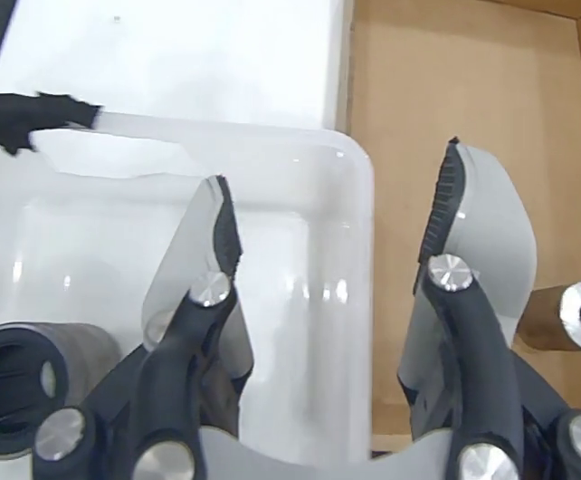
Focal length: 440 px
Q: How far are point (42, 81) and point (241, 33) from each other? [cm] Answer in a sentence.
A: The distance from point (42, 81) to point (241, 33) is 13.4 cm.
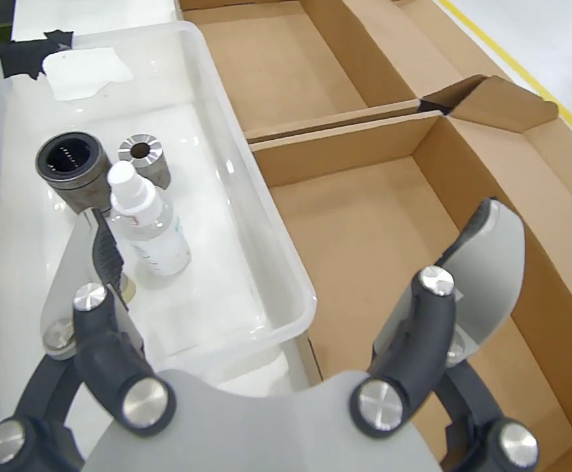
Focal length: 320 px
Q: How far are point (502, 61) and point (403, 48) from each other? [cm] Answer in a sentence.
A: The distance from point (502, 61) to point (403, 48) is 171.0 cm.
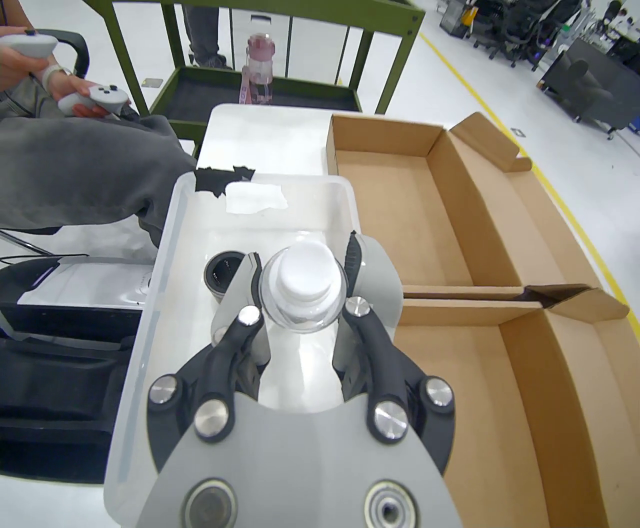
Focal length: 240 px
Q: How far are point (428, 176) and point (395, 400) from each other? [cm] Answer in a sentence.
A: The distance from point (428, 176) to point (395, 400) is 47.4 cm.
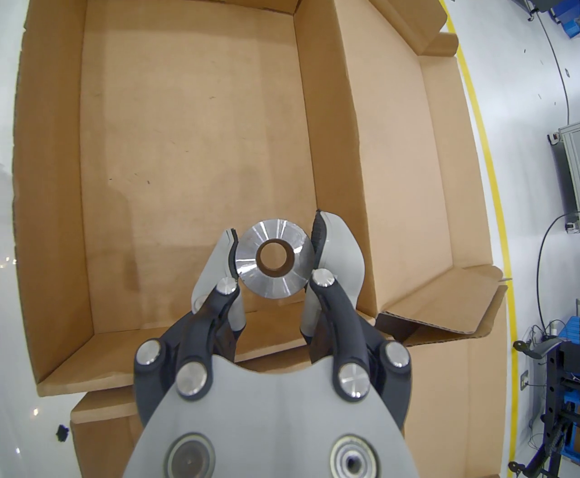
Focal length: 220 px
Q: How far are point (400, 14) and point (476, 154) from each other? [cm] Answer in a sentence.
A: The distance from point (400, 14) to point (476, 154) is 20.9 cm.
